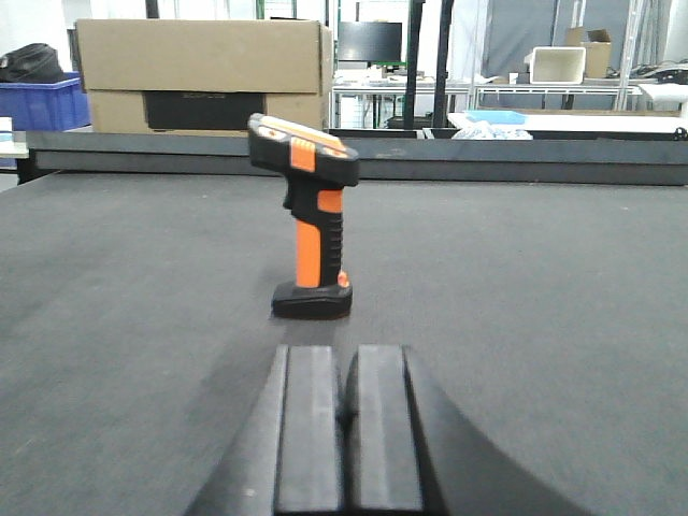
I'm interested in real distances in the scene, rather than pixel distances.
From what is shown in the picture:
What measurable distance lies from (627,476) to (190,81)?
3.287 feet

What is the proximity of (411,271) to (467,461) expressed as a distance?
55.5cm

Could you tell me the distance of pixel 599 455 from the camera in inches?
13.42

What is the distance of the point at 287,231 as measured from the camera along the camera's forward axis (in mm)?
764

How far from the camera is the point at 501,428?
36.5 cm

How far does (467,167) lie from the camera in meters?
1.059

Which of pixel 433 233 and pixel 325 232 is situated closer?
pixel 325 232

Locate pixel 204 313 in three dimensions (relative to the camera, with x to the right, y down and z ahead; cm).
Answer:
(-13.9, 7.1, 52.3)

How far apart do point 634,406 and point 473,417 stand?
11.8cm

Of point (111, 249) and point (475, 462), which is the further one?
point (111, 249)

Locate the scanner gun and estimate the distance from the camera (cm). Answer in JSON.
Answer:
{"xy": [310, 220], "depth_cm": 50.0}

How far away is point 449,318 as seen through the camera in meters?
0.516

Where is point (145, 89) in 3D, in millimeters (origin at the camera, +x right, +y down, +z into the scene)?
(-404, -305, 1079)

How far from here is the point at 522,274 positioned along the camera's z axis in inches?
24.38

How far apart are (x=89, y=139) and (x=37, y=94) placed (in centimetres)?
88.0

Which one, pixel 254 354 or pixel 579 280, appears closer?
pixel 254 354

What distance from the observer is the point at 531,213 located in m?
0.852

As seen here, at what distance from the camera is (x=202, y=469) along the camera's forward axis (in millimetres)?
326
